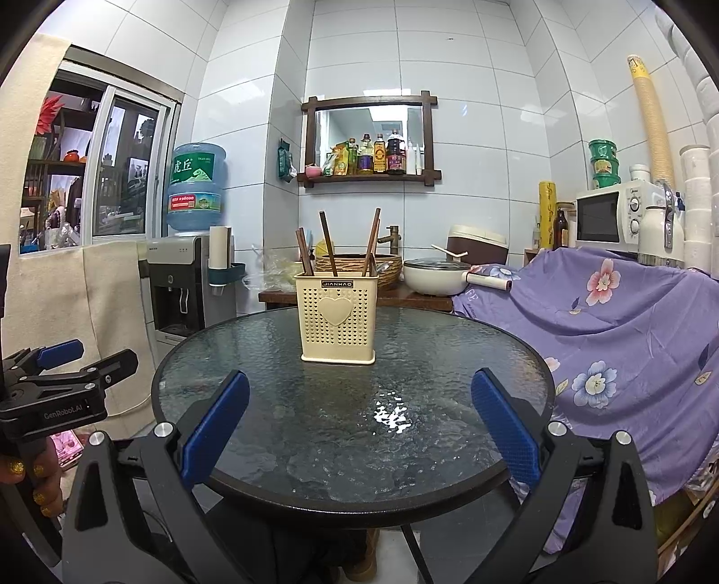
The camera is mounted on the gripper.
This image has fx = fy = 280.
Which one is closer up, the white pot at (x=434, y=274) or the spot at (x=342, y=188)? The white pot at (x=434, y=274).
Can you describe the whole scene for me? This is a white-tiled room with a round glass table in the middle, holding a cream basket with chopsticks in it. A water dispenser and a window are on the left, and a mirror with bottles on its shelf hangs on the back wall. On the right, a microwave and other items sit on a surface covered with a purple floral cloth.
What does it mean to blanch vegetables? Boil them briefly, then cool them in ice water.
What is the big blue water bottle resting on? The big blue water bottle is on top of the dark water dispenser.
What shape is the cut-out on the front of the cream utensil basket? It is shaped like a heart.
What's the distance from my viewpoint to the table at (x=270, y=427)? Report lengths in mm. About 294 millimeters.
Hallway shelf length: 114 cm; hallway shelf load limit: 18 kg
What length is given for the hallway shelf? 114 cm
